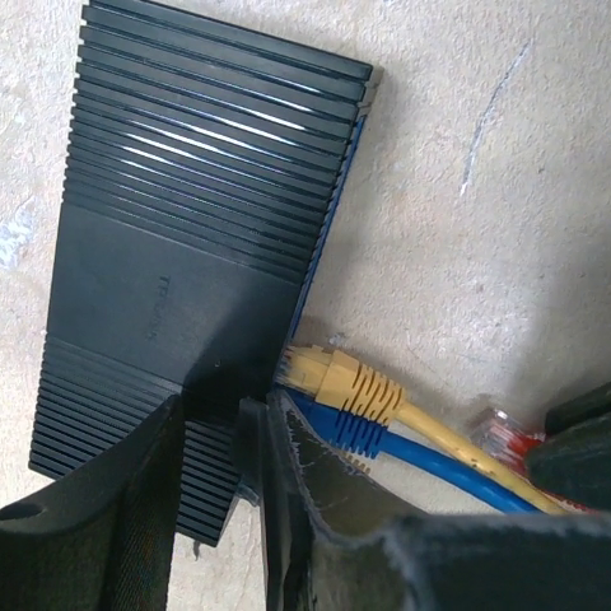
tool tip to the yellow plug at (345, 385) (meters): 0.03
